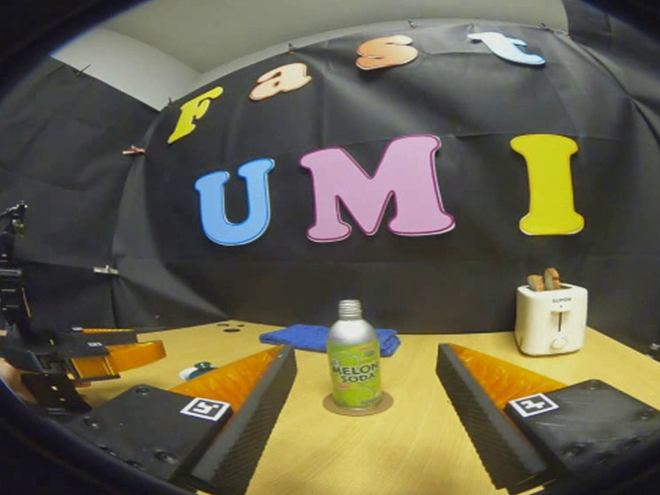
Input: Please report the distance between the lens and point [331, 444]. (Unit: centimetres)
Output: Somewhere near 22.1 centimetres.
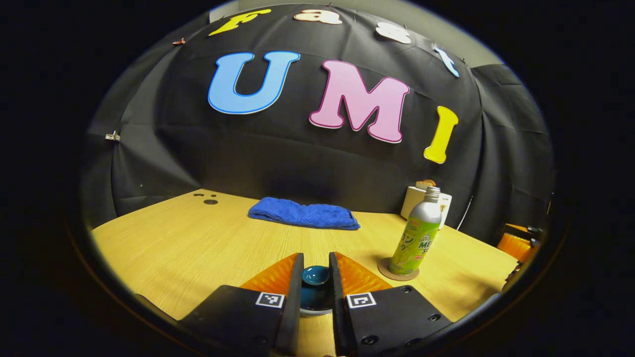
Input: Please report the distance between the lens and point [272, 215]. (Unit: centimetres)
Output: Somewhere near 44.5 centimetres.
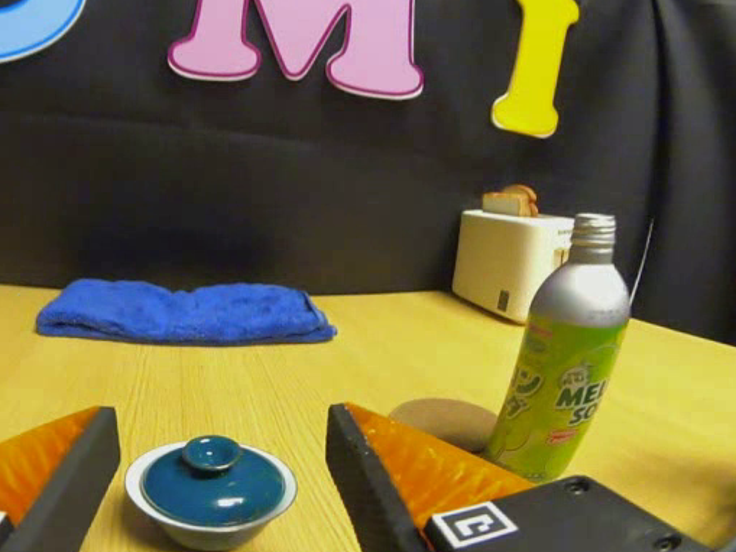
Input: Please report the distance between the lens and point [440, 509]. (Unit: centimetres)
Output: Somewhere near 9.8 centimetres.
